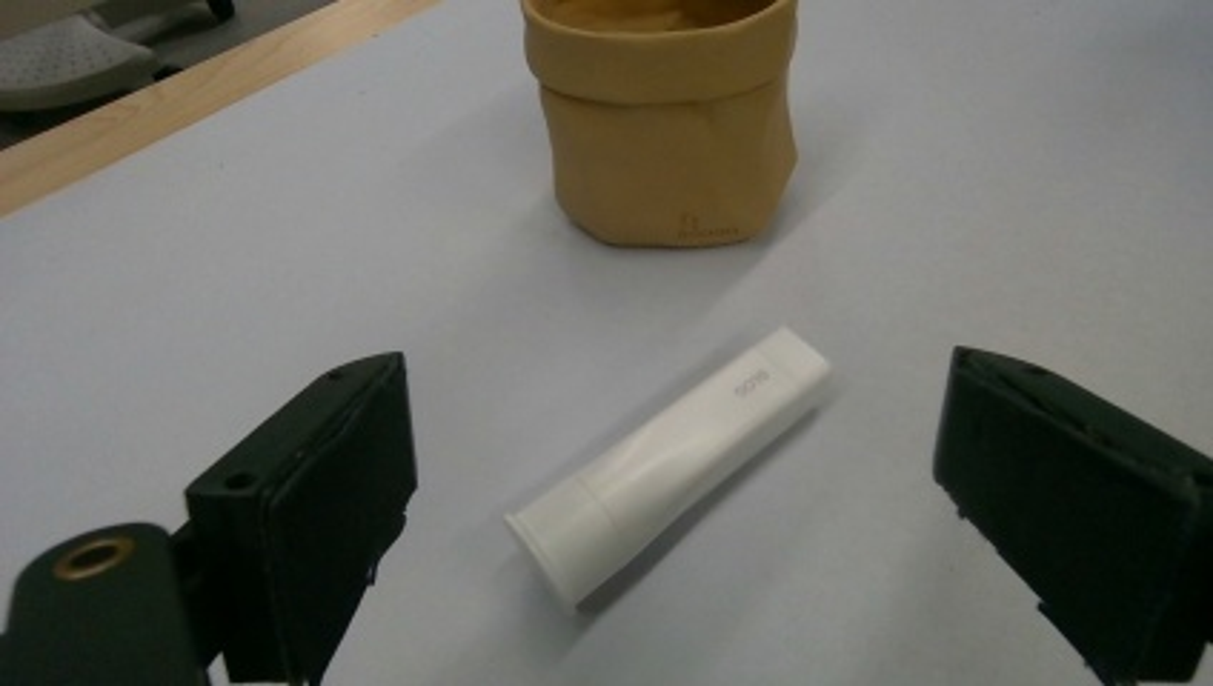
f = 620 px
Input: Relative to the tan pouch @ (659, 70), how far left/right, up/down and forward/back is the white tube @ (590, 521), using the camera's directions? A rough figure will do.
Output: 2 centimetres left, 11 centimetres down and 2 centimetres back
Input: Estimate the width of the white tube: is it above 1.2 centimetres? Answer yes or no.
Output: yes
